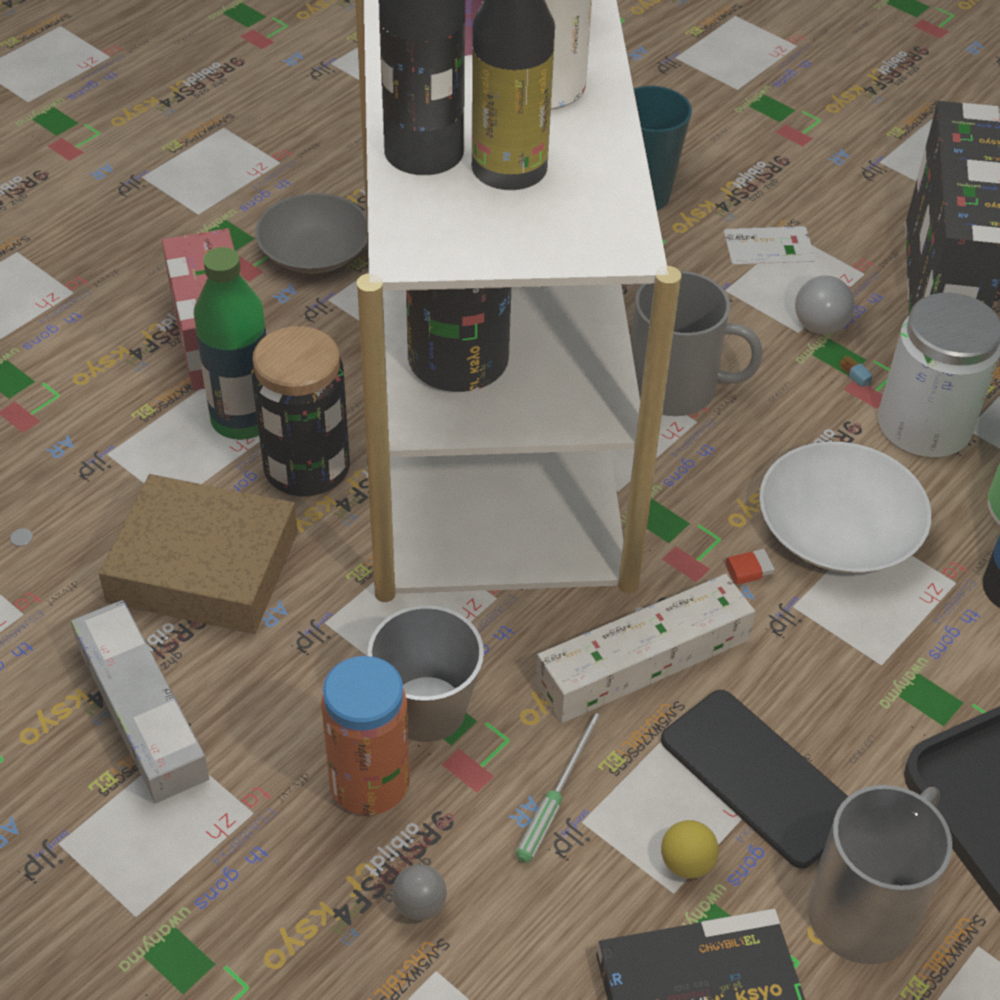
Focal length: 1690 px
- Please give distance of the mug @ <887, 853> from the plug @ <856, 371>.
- 0.5 meters
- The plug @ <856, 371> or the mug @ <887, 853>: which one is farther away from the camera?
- the plug
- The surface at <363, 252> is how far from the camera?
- 1.7 meters
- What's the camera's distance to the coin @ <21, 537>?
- 1.5 meters
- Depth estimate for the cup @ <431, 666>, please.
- 1.4 meters
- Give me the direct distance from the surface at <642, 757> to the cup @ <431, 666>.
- 0.2 meters
